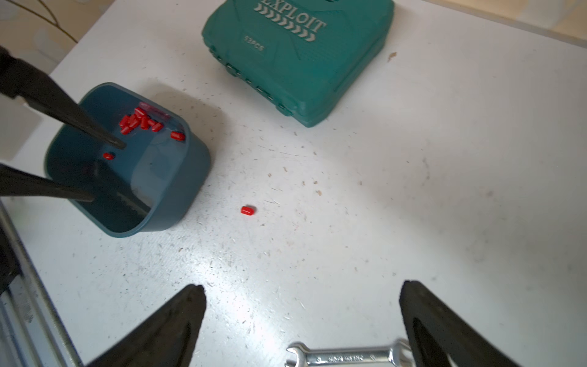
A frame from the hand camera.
Would you say pixel (x=263, y=53) is behind pixel (x=183, y=109), depth-wise, from the camera's view? True or false? False.
So which is further, pixel (x=443, y=55) or pixel (x=537, y=112)? pixel (x=443, y=55)
Which one is closer up, pixel (x=224, y=32) or pixel (x=324, y=308)? pixel (x=324, y=308)
Estimate the camera's range to pixel (x=157, y=205). Give it in millimeters. No need to be exact. Leave out the unit. 260
How far do you reckon pixel (x=183, y=109) is from pixel (x=224, y=32)? Give it in millimeters. No need to be exact. Leave out the unit. 139
